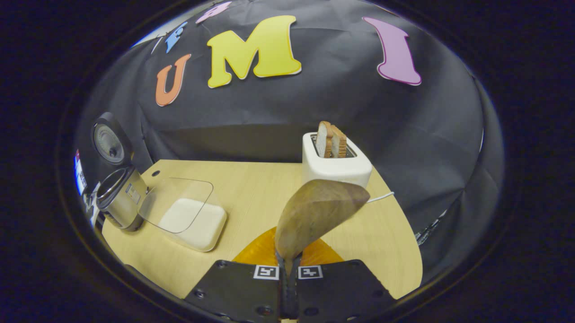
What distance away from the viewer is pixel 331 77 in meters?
0.340

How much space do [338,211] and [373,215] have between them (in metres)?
0.358

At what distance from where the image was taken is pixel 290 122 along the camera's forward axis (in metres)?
0.468

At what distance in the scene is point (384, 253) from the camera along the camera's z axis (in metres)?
0.230

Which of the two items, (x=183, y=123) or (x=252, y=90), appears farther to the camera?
(x=183, y=123)

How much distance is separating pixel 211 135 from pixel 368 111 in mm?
623

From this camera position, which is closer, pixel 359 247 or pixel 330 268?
pixel 330 268

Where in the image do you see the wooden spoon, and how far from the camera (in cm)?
[317,215], 7.3 cm

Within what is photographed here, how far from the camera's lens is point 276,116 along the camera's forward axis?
0.462m

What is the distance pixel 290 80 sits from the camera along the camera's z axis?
0.371m

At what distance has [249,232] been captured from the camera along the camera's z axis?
1.035ft

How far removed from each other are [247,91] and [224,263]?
530mm

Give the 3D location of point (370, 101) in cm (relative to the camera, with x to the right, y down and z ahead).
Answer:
(27.8, -27.0, 36.6)

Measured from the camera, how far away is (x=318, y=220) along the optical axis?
0.073m

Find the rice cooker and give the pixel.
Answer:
(119, 199)

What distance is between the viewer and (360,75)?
12.27 inches

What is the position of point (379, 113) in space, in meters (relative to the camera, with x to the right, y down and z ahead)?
(0.318, -0.237, 0.385)

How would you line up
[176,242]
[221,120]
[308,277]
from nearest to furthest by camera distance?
[308,277], [176,242], [221,120]

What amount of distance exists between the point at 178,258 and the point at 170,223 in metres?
0.128
